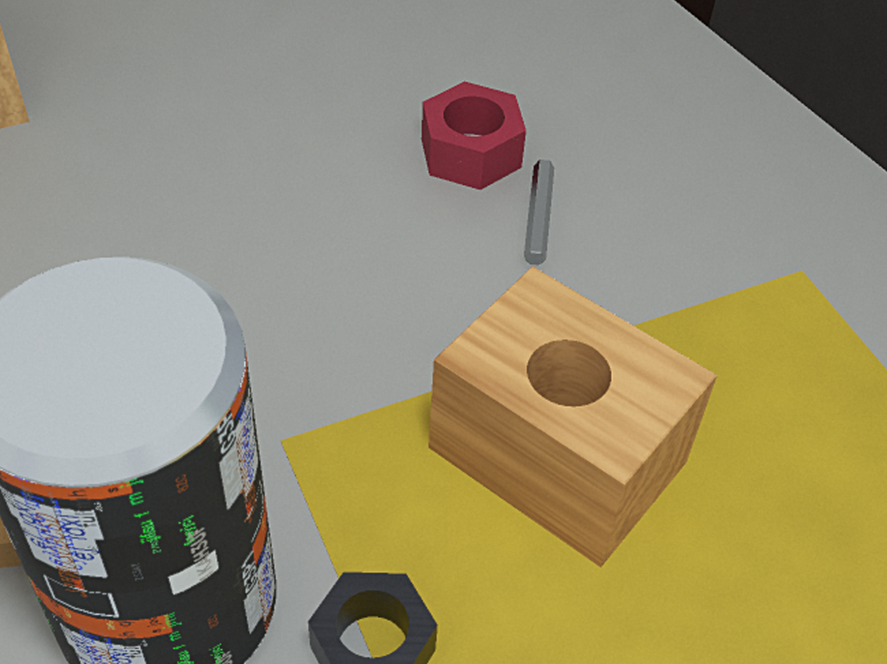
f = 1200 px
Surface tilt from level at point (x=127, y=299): 0 degrees
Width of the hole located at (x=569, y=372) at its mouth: 2.6 centimetres
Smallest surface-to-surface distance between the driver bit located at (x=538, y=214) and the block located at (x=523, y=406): 4.6 centimetres
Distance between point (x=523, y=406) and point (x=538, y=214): 13.0 centimetres
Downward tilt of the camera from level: 50 degrees
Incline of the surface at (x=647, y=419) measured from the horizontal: 0 degrees
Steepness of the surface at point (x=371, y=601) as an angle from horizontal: 90 degrees
